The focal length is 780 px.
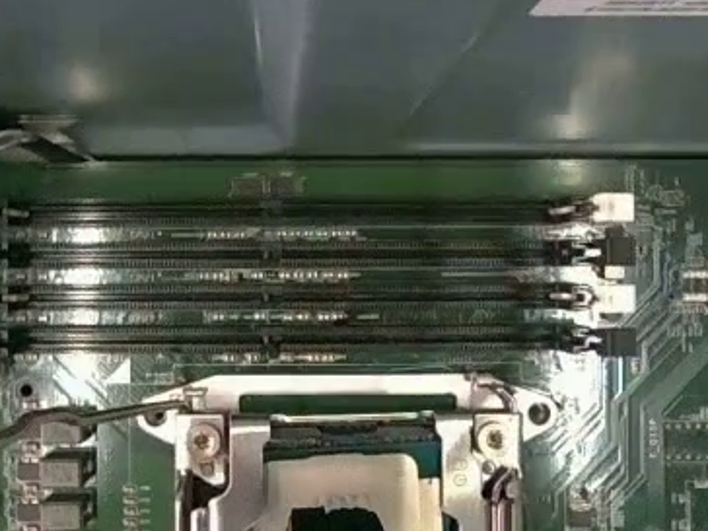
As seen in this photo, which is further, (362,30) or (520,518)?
(520,518)

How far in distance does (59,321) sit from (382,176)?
0.087 metres

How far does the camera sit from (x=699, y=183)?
0.657ft

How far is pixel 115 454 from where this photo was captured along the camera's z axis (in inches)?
7.32

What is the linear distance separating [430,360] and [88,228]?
0.294 ft

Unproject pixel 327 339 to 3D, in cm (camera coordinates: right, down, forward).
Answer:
(-0.7, 1.8, 19.0)

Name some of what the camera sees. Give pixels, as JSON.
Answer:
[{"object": "thin wire locking lever", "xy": [80, 413]}]

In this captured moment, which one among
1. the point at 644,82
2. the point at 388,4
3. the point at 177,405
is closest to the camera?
the point at 388,4

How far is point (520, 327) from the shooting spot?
0.193m

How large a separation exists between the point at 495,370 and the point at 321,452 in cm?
4.7

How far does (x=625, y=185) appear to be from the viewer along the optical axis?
0.198 m

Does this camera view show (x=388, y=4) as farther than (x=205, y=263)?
No

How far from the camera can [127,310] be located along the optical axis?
0.608 ft

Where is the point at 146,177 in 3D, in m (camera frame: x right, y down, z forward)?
(-0.051, -0.022, 0.186)

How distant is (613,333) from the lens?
17.9 centimetres

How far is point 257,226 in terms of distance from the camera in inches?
7.40

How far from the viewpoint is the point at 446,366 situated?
19.3cm

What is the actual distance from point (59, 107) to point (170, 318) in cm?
6.0
